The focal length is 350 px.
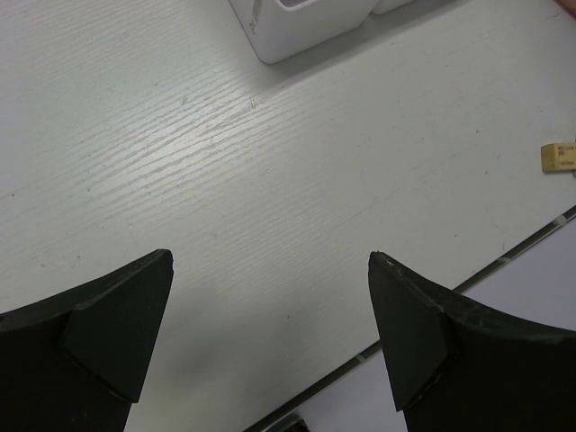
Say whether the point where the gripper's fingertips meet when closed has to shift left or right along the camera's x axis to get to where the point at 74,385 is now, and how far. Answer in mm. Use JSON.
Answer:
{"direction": "left", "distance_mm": 43}

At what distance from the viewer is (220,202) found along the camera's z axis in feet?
0.822

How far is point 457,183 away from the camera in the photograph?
28.7 cm

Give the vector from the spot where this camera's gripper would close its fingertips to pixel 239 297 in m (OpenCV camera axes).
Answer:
(-0.024, 0.039, 0.103)

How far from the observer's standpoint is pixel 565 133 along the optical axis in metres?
0.309

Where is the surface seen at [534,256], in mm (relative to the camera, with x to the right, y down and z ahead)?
(216, 31, 298)

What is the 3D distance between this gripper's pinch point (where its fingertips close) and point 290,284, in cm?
11.5

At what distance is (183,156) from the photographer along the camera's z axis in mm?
246

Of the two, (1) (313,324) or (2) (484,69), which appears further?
(2) (484,69)

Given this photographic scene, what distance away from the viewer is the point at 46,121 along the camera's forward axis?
0.230 m

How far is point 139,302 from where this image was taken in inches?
4.59

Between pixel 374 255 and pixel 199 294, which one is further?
pixel 199 294

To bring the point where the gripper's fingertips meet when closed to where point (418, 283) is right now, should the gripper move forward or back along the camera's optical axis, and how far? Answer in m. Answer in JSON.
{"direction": "back", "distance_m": 0.046}

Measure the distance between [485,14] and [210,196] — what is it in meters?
0.276

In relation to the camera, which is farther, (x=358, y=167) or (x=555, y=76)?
(x=555, y=76)

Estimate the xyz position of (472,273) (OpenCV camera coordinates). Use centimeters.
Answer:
(15.7, 4.4, 28.9)

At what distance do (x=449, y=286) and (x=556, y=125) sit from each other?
0.174 metres

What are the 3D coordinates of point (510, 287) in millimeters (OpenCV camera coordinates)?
(193, 57, 294)

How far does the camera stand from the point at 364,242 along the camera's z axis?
0.271m

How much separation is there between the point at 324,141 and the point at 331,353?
15.9 cm

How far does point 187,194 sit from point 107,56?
108 mm

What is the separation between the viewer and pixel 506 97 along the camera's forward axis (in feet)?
0.977

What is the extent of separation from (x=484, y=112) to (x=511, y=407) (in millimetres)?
294

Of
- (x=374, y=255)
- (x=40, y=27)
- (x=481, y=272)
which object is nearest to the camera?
(x=374, y=255)

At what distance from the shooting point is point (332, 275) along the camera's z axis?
26.6 cm

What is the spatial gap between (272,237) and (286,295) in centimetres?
4.4

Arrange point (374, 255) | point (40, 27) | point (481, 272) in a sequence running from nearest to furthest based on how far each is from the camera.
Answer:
point (374, 255) → point (40, 27) → point (481, 272)
